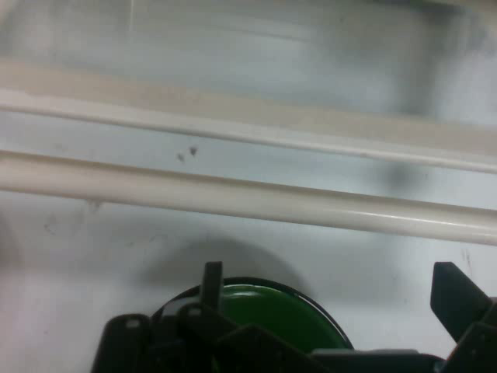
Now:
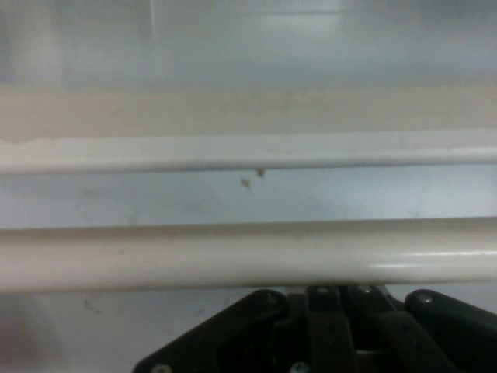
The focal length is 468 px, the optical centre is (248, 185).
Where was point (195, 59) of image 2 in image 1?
[155, 61]
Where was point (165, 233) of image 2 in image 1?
[113, 167]
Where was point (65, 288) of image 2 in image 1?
[45, 191]
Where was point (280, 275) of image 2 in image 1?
[178, 200]
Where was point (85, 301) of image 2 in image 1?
[45, 225]
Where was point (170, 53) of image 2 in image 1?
[137, 54]
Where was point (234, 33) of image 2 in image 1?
[188, 47]
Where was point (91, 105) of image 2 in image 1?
[80, 82]
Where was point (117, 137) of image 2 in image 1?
[93, 102]
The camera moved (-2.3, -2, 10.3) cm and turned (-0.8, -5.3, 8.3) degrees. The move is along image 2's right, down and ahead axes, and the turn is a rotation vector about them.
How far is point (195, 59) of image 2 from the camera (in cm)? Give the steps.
Match in image 1: (155, 61)
Lens distortion: small
Without the rotation = (155, 61) rotated by (0.8, 5.3, -8.3) degrees = (182, 67)
Disparity in x = 182 - 195 = -13 px
Pixels from centre = 182 - 248 = -66 px
Depth = (focal length * move right - pixels from centre * move ahead) / disparity = (468 * (-2.3) - (-66) * 10.3) / (-13) = (-1076.4 - (-679.8)) / (-13) = -396.6 / (-13) = 30.5 cm
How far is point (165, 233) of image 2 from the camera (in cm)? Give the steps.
Match in image 1: (113, 167)
Lens distortion: small
Without the rotation = (113, 167) rotated by (0.8, 5.3, -8.3) degrees = (157, 177)
Disparity in y = 177 - 233 = -56 px
Pixels from centre = 177 - 185 = -8 px
Depth = (focal length * move down - pixels from centre * move ahead) / disparity = (468 * (-2) - (-8) * 10.3) / (-56) = (-936 - (-82.4)) / (-56) = -853.6 / (-56) = 15.2 cm
